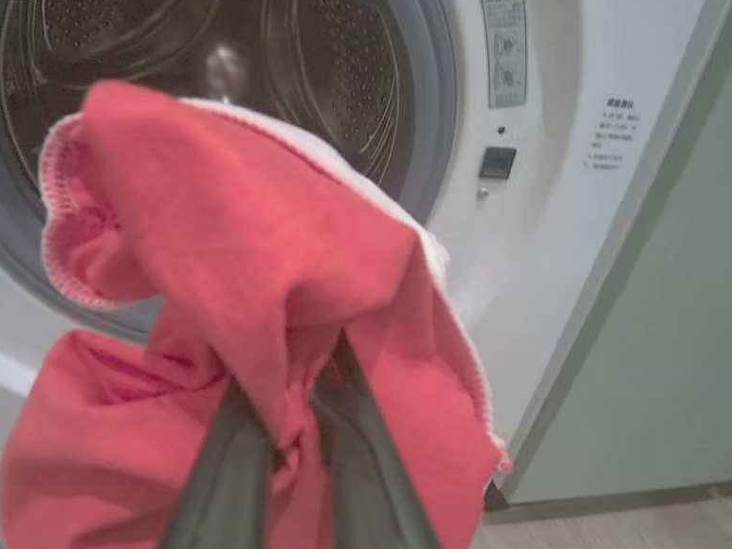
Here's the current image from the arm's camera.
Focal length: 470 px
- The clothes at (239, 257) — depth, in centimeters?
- Roughly 7.4 cm from the viewpoint.
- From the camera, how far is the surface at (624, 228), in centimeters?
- Roughly 37.7 cm.
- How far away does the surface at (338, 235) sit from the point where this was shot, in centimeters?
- 8.7 cm or so.
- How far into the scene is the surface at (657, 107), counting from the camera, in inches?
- 12.6 in.
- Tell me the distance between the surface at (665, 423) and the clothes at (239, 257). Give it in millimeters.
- Close to 599 mm.
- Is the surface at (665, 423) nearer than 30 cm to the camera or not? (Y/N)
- N
